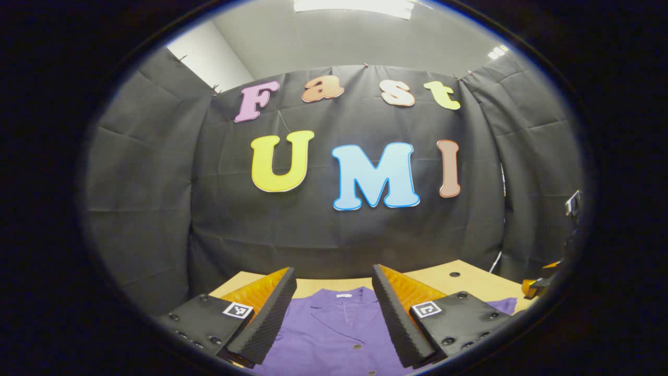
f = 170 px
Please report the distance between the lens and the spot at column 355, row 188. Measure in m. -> 0.761m or so.
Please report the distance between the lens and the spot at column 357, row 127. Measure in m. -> 0.816m or so.
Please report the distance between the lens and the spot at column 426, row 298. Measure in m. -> 0.071m or so.
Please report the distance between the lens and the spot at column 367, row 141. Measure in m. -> 0.796m or so.
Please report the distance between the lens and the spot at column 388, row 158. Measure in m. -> 0.753m or so.
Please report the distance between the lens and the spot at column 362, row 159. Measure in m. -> 0.772m or so.
